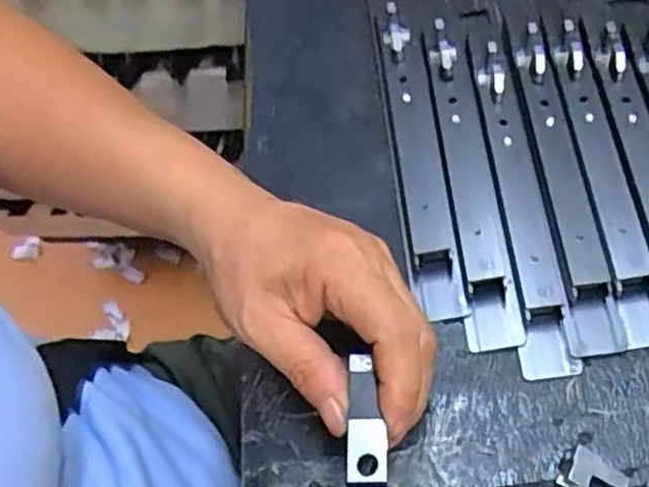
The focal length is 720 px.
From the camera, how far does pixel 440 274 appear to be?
0.328 m

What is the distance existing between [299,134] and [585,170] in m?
0.146

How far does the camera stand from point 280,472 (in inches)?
11.16

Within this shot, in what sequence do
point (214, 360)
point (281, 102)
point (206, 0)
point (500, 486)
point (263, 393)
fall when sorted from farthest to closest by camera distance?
point (206, 0), point (214, 360), point (281, 102), point (263, 393), point (500, 486)

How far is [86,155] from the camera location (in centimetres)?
32.5

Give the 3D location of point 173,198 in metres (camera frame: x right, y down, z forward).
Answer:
(-0.059, -0.017, 0.306)

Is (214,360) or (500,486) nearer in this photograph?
(500,486)

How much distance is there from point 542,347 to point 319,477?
109mm

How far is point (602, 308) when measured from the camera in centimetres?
30.0

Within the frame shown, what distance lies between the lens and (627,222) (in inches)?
12.34

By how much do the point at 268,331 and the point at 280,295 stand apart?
14 mm

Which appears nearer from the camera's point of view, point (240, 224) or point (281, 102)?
point (240, 224)

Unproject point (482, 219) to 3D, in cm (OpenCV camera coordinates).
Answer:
(7.2, -1.1, 32.0)

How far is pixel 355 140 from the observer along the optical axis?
36.8 cm

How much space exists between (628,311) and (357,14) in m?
0.233

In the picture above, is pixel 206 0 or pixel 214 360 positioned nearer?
pixel 214 360

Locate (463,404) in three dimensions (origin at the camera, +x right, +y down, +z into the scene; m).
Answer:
(0.058, 0.068, 0.290)

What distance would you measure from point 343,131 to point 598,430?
0.634 ft

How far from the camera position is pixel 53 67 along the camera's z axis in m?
0.345

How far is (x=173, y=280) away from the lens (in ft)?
4.264

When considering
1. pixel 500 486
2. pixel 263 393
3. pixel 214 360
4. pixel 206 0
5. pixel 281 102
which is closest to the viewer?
pixel 500 486

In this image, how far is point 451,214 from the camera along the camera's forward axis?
32.6cm

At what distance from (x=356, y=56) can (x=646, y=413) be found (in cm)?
24.2
